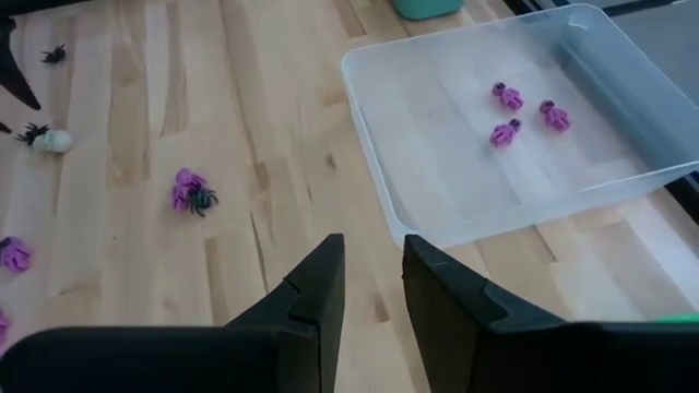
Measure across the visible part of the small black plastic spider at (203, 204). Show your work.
Actual span ~ 2.6 cm
Edges: (203, 188), (203, 216)
Span in pixels = 216 - 188 = 28 px
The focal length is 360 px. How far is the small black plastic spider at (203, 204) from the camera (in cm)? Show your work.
Distance = focal length * actual span / span in pixels = 360 * 2.6 / 28 = 33.4 cm
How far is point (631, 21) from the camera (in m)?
1.692
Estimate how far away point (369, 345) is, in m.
0.261
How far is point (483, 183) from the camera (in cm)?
32.0
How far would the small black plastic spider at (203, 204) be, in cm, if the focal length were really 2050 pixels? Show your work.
Distance = focal length * actual span / span in pixels = 2050 * 2.6 / 28 = 190.4 cm
